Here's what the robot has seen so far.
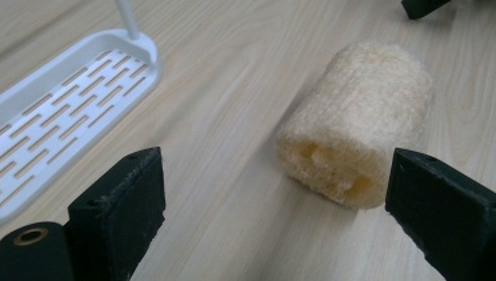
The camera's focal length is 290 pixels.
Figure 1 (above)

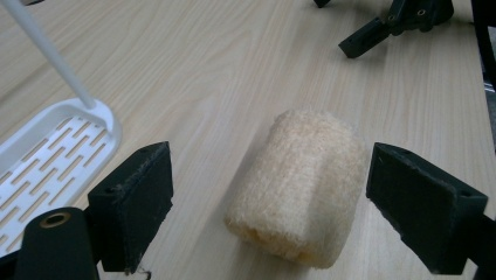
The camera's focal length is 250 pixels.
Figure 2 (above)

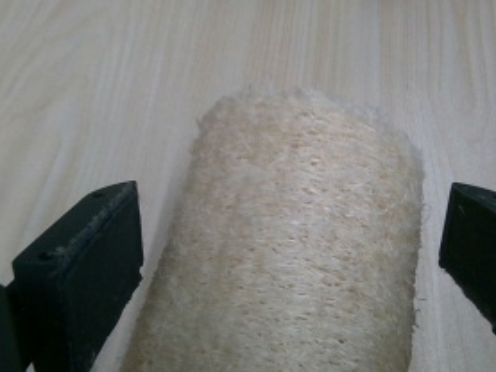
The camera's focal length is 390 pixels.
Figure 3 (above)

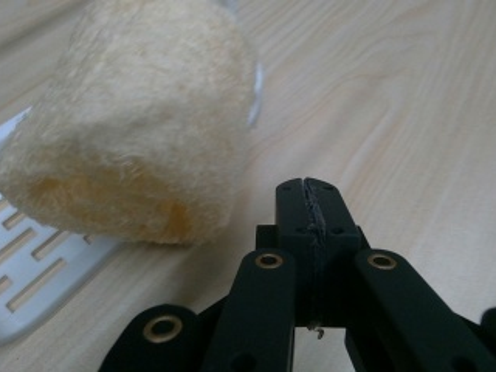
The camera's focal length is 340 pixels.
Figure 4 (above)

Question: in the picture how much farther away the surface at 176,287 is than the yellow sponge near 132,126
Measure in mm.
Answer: around 44 mm

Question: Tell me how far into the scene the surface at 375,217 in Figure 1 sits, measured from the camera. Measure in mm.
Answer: around 162 mm

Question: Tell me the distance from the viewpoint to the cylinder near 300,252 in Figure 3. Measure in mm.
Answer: around 75 mm

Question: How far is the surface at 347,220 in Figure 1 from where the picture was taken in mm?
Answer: around 161 mm

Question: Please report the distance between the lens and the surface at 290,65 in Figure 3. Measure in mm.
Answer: around 168 mm

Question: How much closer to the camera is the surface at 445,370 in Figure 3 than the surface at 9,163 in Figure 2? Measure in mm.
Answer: 64 mm

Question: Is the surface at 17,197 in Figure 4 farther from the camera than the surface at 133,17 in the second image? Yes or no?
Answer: no

